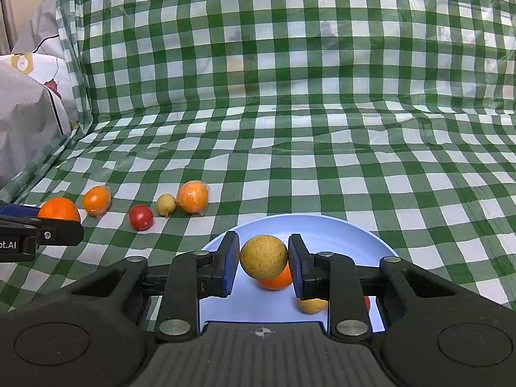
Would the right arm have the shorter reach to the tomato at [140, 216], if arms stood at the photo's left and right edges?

no

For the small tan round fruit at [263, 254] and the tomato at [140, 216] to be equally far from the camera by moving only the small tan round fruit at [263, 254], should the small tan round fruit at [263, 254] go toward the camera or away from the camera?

away from the camera

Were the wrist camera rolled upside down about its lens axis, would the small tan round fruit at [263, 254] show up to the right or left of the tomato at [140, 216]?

left

